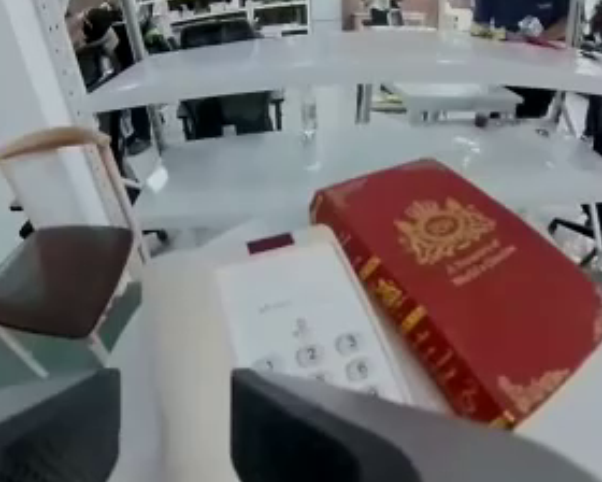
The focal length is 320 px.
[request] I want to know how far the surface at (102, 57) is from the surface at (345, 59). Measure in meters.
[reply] I get 0.908m.
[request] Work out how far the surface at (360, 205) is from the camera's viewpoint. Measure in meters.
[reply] About 0.347m from the camera.
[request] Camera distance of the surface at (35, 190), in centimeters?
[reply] Depth: 67.8cm.
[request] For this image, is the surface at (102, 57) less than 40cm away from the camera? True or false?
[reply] False
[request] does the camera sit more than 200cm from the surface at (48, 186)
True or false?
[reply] False
